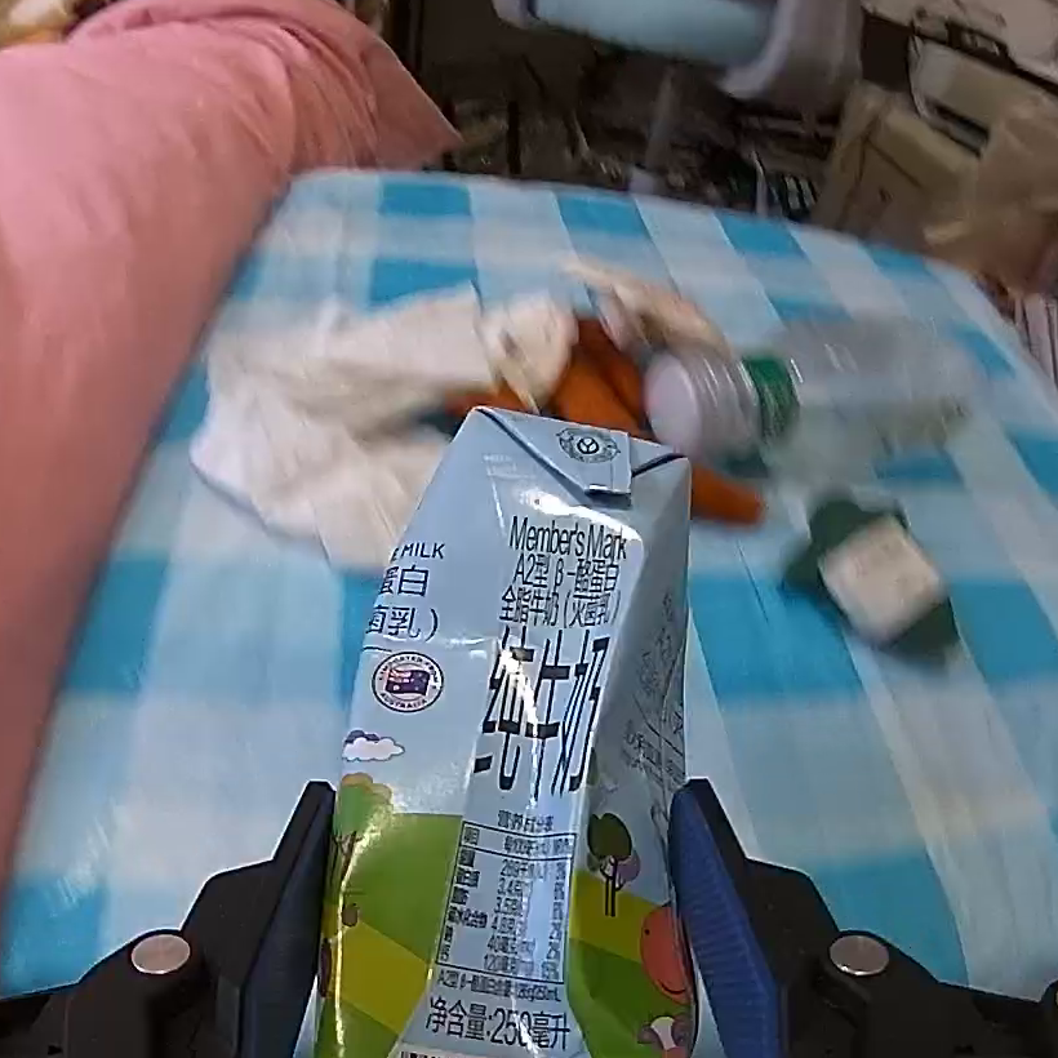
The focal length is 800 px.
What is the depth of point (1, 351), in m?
0.24
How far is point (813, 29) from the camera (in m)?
0.57
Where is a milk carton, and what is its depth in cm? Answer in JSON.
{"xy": [524, 782], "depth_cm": 10.6}
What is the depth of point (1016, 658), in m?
0.26
